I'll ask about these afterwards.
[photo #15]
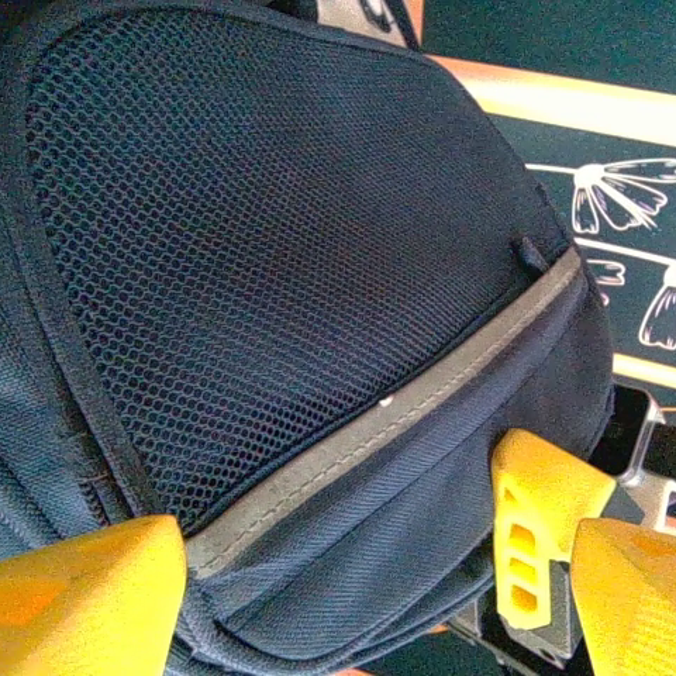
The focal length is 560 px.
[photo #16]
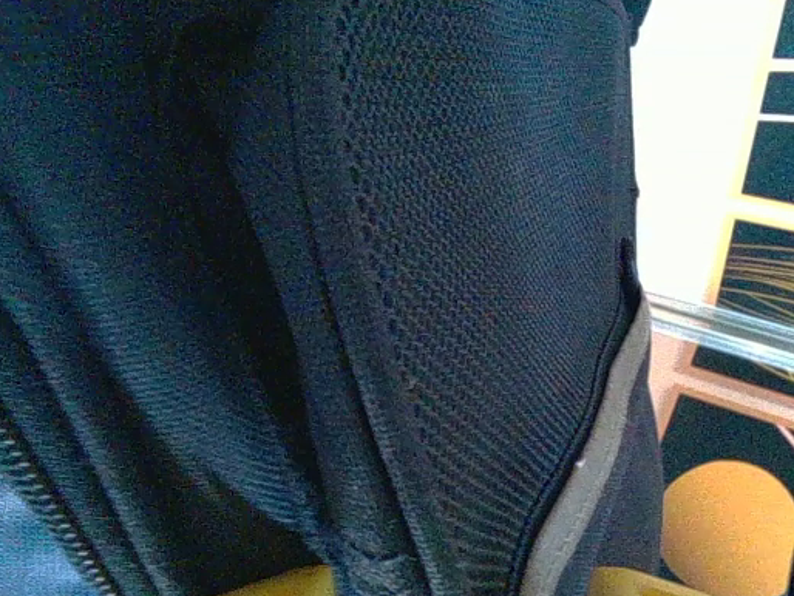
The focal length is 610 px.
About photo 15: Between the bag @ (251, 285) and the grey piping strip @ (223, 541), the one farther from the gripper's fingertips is the bag.
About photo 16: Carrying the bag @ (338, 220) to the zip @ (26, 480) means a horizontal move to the left in the frame.
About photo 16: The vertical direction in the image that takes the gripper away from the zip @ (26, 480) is down.
